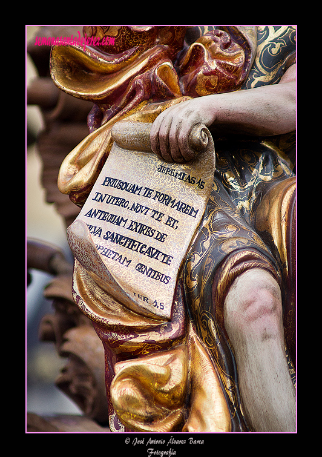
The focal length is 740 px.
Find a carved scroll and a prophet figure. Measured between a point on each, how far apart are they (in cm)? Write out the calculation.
Carved scroll: at (142, 219), depth ~ 76.1 cm
Prophet figure: at (229, 237), depth ~ 74.8 cm
Difference across the image ~ 9.0 cm
Depth difference = 76.1 - 74.8 = 1.3 cm
Straight-line distance = sqrt(difference across the image**2 + depth difference**2) = sqrt(9.0**2 + 1.3**2) = 9.1 cm
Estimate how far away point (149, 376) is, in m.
0.707
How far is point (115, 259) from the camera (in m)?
0.751
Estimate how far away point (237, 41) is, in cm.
85.5
